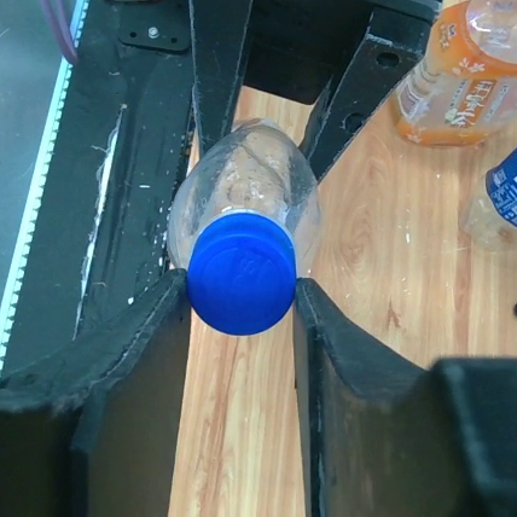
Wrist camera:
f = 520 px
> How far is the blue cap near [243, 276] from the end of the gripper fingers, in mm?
14 mm
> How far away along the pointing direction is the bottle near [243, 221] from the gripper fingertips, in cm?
1.1 cm
